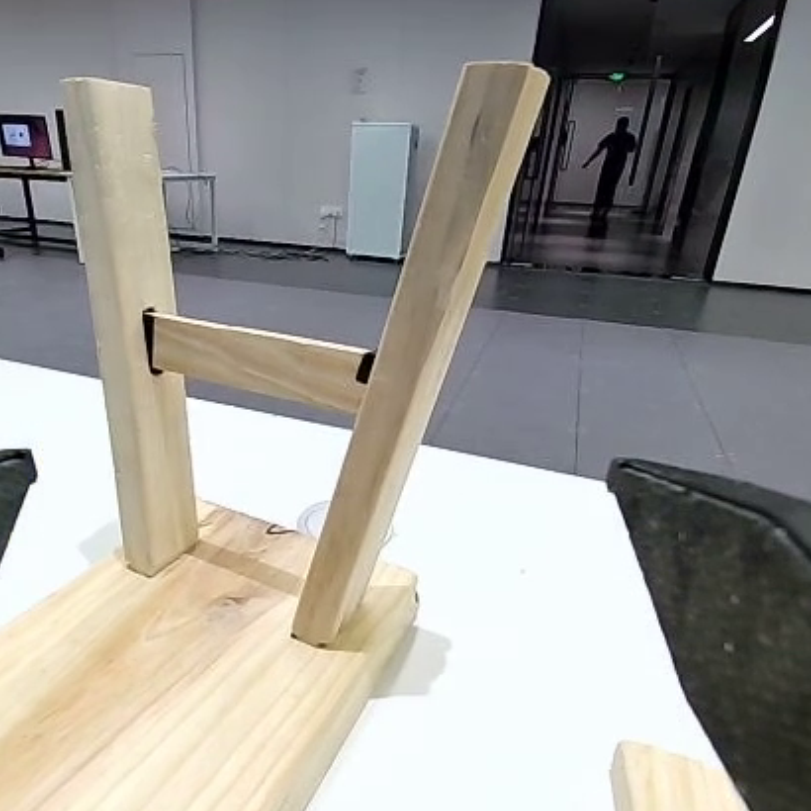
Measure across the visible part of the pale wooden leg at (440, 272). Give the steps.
Real size ≈ 21.4 cm
Endpoints: (317, 643), (510, 63)
Apparent size = √((510 − 317)² + (643 − 63)²) = 611 px
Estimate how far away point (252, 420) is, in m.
0.51
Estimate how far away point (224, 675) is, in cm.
23.6
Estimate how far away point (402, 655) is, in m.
0.27
